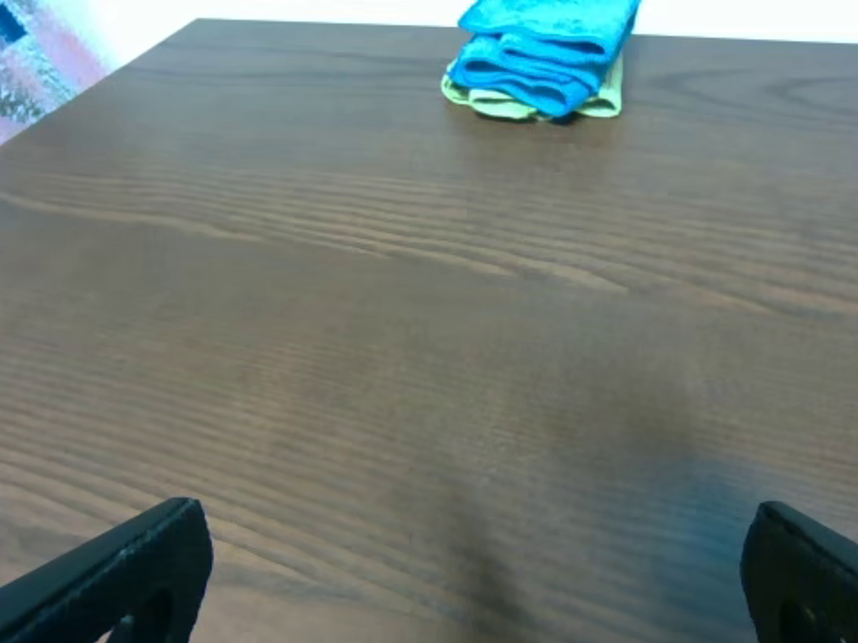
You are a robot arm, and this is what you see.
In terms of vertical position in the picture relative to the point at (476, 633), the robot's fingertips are further up.
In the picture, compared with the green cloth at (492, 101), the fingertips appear lower.
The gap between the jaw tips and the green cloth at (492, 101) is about 40cm.
